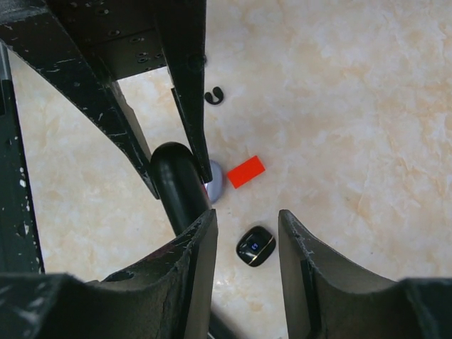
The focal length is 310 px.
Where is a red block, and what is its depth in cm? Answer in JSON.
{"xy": [250, 169], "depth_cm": 43.1}
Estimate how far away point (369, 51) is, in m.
0.459
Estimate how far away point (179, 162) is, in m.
0.167
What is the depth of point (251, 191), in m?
0.442
